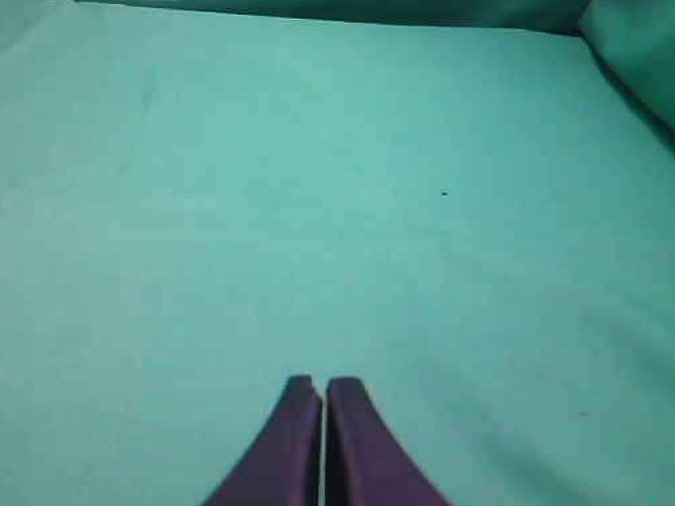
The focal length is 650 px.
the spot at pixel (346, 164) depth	44.6 cm
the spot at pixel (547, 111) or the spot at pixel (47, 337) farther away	The spot at pixel (547, 111)
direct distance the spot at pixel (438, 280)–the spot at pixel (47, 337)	19.9 cm
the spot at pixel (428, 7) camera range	67.9 cm
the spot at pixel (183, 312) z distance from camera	32.6 cm
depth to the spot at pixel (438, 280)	35.7 cm
